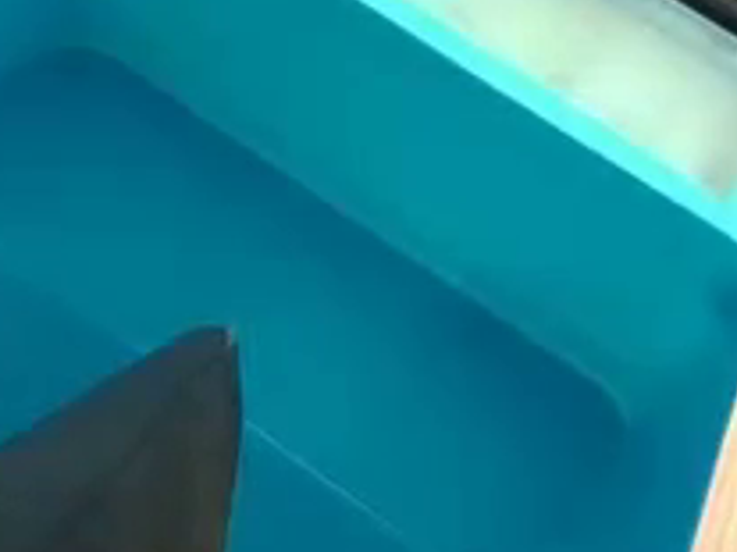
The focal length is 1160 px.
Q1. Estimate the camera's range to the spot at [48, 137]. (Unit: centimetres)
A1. 36.9 cm

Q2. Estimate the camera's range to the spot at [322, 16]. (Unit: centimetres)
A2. 38.1 cm

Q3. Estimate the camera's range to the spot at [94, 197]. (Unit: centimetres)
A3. 35.7 cm

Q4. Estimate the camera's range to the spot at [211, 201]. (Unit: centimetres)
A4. 37.9 cm

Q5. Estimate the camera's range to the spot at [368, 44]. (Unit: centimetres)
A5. 37.8 cm

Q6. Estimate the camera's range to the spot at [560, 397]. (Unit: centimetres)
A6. 38.0 cm

